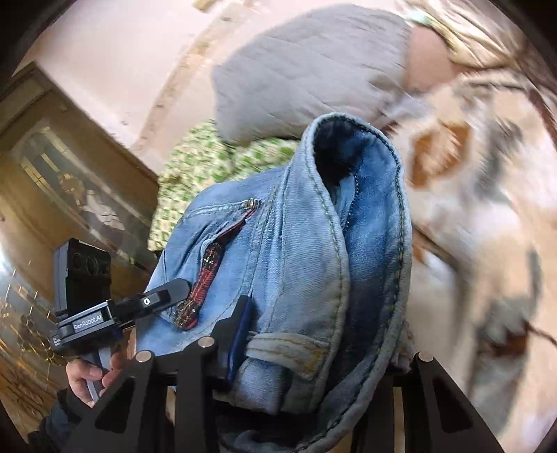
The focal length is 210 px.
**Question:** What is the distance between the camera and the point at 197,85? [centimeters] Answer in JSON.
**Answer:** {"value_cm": 70.9}

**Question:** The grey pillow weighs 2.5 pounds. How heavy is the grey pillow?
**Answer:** 2.5 pounds

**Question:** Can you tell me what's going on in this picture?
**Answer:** A gripper is holding up a bunched piece of blue denim clothing above a patterned cover, with a grey pillow and a green patterned cloth behind it.

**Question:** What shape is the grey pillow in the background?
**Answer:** Roughly rectangular, with rounded corners

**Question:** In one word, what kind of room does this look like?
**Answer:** Bedroom

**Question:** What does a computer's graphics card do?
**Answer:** It processes and renders the images that are shown on the screen.

